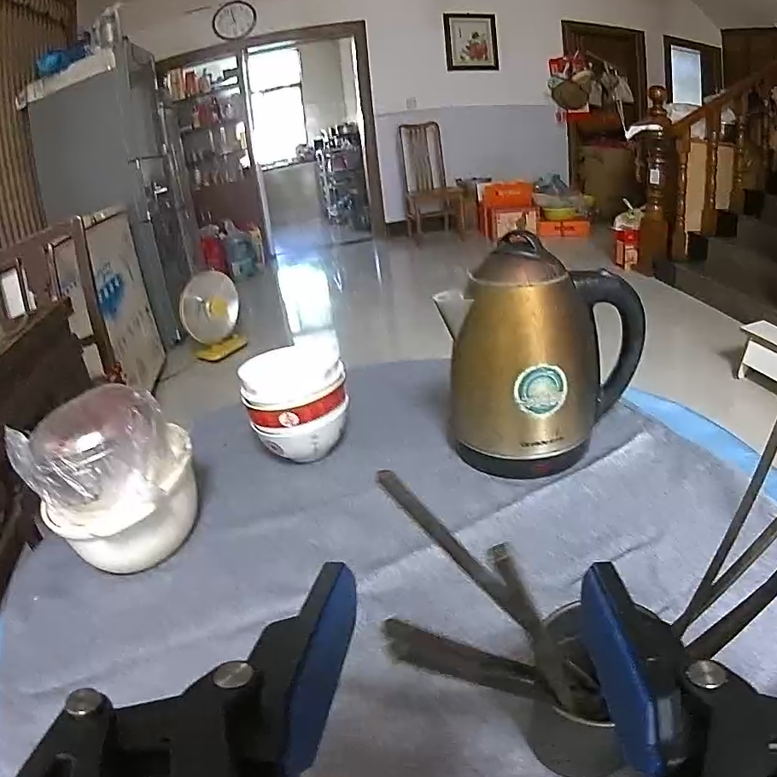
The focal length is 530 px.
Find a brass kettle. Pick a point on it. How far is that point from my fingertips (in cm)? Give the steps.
Where the fingertips would meet: at (462, 575), depth: about 13.1 cm
Brass kettle: at (529, 395), depth: about 48.6 cm
Ahead = object depth - fingertip depth = 48.6 - 13.1 = 35.5 cm
Right of the fingertips: about 6.2 cm
Down from the fingertips: about -7.5 cm
Distance = sqrt(ahead^2 + right^2 + down^2) = sqrt(35.5^2 + 6.2^2 + (-7.5)^2) = 36.8 cm
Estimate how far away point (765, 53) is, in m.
3.443
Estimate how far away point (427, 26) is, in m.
3.454
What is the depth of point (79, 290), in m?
1.232
